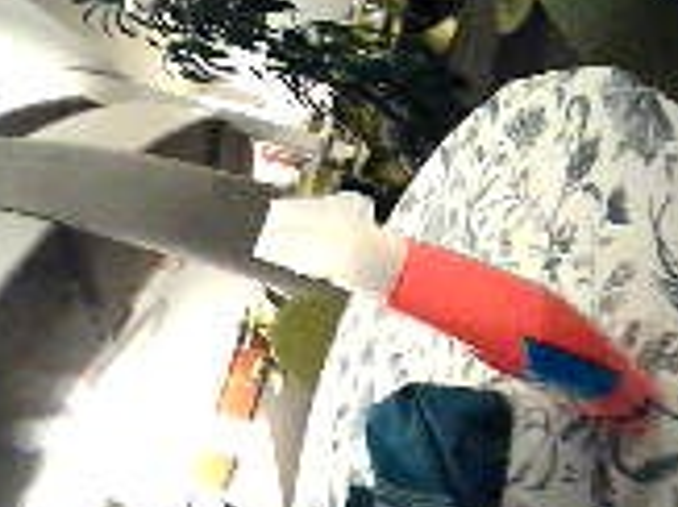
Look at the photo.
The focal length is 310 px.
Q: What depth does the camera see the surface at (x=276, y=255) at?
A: about 139 mm
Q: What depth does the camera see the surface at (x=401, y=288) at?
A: about 141 mm
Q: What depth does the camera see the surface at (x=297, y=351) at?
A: about 1470 mm
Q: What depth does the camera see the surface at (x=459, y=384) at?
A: about 381 mm
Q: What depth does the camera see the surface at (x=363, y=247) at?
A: about 135 mm
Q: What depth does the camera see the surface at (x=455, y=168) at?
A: about 592 mm
